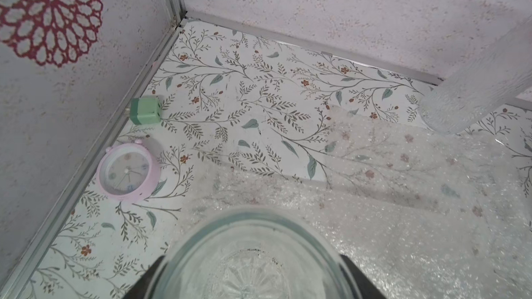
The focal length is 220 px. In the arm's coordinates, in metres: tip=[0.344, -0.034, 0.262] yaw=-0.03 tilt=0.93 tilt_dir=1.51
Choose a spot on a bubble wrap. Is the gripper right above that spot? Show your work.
Bubble wrap: pixel (417, 204)
Going straight down, the gripper lands at: (250, 261)
Offset right in the image ≈ 0.266 m
Offset up in the image ≈ 0.073 m
Image right, in the arm's axes = (cos(yaw), sin(yaw)) = (cos(-0.03), sin(-0.03)) = (1.000, -0.030)
Image up, in the arm's axes = (-sin(yaw), cos(yaw)) = (0.030, 1.000)
Move = offset right × image right + offset up × image up = 0.266 × (1.000, -0.030) + 0.073 × (0.030, 1.000) = (0.268, 0.065) m
New position = tip + move = (0.344, -0.034) + (0.268, 0.065) = (0.612, 0.031) m
Length of the move = √(0.268² + 0.065²) = 0.276 m
Lined up (within 0.02 m)? 0.276 ≥ 0.02, so no
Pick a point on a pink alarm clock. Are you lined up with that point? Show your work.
Pink alarm clock: pixel (129, 169)
Going straight down, the gripper lands at: (250, 261)
Offset right in the image ≈ -0.185 m
Offset up in the image ≈ 0.118 m
Image right, in the arm's axes = (cos(yaw), sin(yaw)) = (cos(-0.03), sin(-0.03)) = (1.000, -0.030)
Image up, in the arm's axes = (-sin(yaw), cos(yaw)) = (0.030, 1.000)
Move = offset right × image right + offset up × image up = -0.185 × (1.000, -0.030) + 0.118 × (0.030, 1.000) = (-0.181, 0.124) m
New position = tip + move = (0.344, -0.034) + (-0.181, 0.124) = (0.163, 0.090) m
Length of the move = √((-0.181)² + 0.124²) = 0.219 m
Lined up (within 0.02 m)? 0.219 ≥ 0.02, so no
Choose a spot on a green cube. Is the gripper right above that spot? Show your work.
Green cube: pixel (145, 106)
Going straight down, the gripper lands at: (250, 261)
Offset right in the image ≈ -0.182 m
Offset up in the image ≈ 0.224 m
Image right, in the arm's axes = (cos(yaw), sin(yaw)) = (cos(-0.03), sin(-0.03)) = (1.000, -0.030)
Image up, in the arm's axes = (-sin(yaw), cos(yaw)) = (0.030, 1.000)
Move = offset right × image right + offset up × image up = -0.182 × (1.000, -0.030) + 0.224 × (0.030, 1.000) = (-0.175, 0.229) m
New position = tip + move = (0.344, -0.034) + (-0.175, 0.229) = (0.169, 0.195) m
Length of the move = √((-0.175)² + 0.229²) = 0.288 m
Lined up (within 0.02 m)? 0.288 ≥ 0.02, so no
